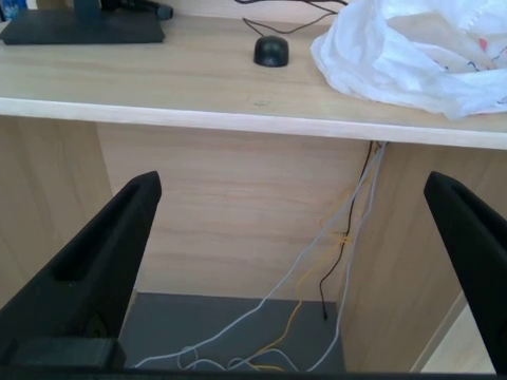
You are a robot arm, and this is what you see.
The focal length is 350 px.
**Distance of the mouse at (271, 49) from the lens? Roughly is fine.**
49 centimeters.

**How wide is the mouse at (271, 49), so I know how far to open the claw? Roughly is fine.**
5 centimeters.

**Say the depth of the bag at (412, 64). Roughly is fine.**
33 centimeters.

